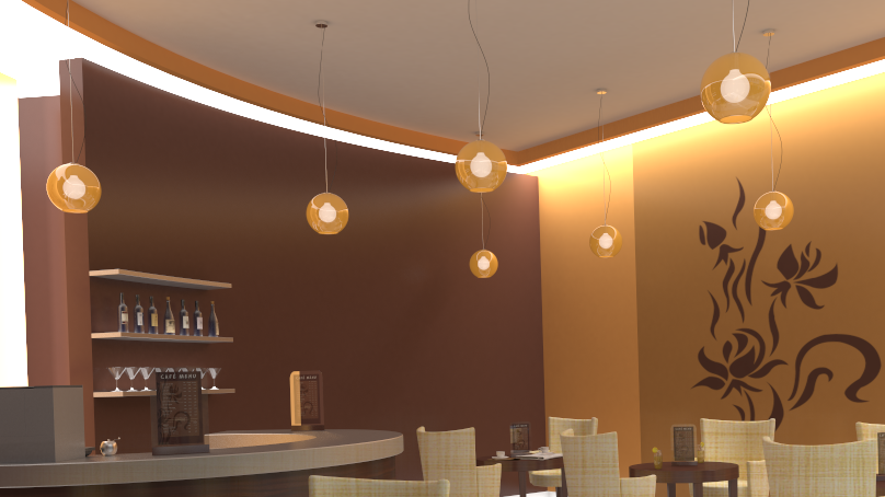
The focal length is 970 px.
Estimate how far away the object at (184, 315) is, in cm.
769.6
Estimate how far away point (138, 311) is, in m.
7.188
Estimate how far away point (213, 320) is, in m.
7.961
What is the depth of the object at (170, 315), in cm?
755.1
